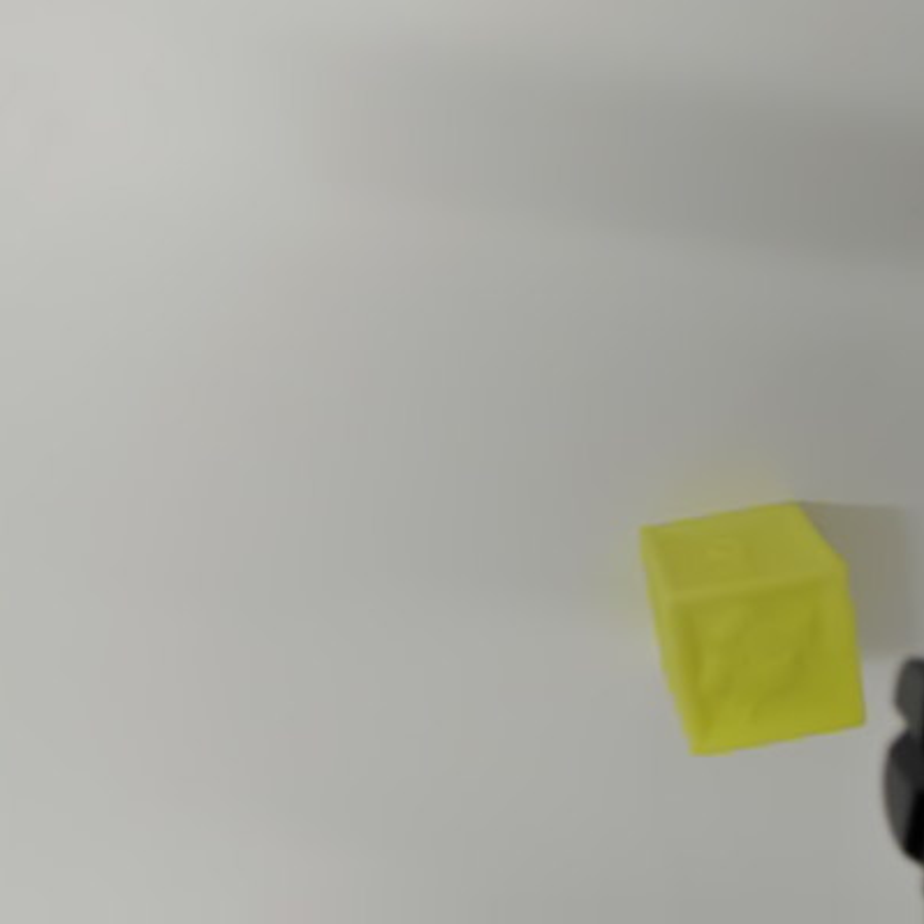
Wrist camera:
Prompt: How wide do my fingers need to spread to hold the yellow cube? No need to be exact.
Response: Approximately 6 centimeters.

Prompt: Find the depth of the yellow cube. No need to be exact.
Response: It's 35 centimeters away.

